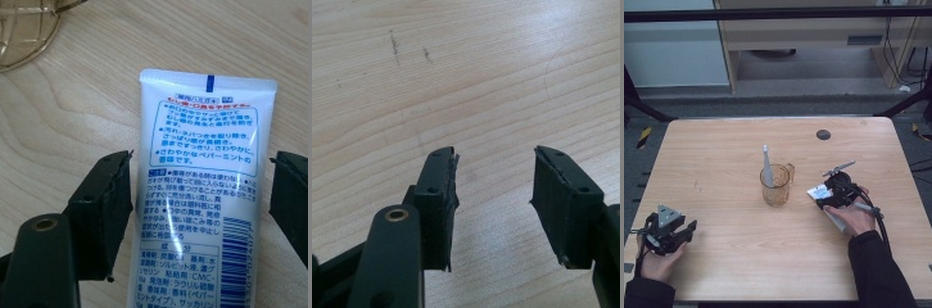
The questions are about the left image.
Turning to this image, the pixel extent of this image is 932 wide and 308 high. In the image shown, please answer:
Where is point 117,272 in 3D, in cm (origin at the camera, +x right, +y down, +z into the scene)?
(-1.5, 4.9, 11.7)

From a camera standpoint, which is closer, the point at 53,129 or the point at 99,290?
the point at 99,290

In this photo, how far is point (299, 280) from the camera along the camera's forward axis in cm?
10.7

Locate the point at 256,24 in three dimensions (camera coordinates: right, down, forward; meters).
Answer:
(0.052, -0.066, 0.138)

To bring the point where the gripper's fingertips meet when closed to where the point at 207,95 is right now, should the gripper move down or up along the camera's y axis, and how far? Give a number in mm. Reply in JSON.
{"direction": "up", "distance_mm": 31}

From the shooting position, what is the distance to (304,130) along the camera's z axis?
0.12 metres

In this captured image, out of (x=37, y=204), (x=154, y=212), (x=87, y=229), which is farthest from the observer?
(x=37, y=204)

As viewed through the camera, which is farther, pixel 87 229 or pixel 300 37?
pixel 300 37

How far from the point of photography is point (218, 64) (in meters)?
0.14

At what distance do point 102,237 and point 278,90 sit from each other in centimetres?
10.6

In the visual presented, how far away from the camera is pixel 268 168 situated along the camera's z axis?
120 mm

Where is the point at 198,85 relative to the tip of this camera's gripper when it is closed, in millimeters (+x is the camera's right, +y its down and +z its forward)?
(1, -36, 9)

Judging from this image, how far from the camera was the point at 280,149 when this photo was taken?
121 millimetres

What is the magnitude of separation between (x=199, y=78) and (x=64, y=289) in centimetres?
9.8

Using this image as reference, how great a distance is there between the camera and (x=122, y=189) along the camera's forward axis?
0.09 metres

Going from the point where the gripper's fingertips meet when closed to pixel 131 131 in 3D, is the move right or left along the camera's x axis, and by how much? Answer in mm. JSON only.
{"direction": "left", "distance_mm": 29}

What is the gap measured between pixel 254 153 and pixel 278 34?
0.255ft

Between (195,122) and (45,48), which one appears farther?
(45,48)

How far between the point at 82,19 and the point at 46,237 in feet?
0.41

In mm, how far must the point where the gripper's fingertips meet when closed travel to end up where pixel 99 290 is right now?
64

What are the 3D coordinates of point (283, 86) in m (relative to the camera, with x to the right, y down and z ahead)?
(0.062, -0.032, 0.128)

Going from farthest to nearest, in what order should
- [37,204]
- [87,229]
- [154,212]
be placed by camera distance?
[37,204] > [154,212] > [87,229]

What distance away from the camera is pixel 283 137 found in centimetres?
12.2

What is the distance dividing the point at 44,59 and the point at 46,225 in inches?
4.20

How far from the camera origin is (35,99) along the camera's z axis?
14.2 centimetres

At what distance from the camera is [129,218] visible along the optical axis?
0.10m

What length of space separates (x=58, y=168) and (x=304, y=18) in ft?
0.47
